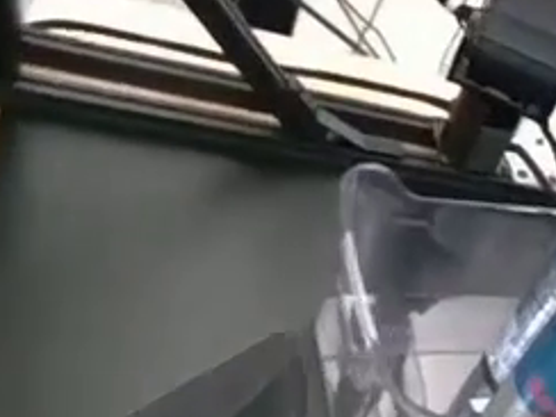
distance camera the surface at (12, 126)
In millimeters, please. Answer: Around 553 mm
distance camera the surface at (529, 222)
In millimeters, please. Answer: Around 485 mm
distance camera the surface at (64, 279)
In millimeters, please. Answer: Around 465 mm
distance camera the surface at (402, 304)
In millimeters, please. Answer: Around 501 mm
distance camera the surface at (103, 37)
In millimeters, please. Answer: Around 621 mm
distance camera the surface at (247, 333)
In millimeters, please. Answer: Around 459 mm
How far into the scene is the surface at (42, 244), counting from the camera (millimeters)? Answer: Around 481 mm
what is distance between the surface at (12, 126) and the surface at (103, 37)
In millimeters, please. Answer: Around 111 mm
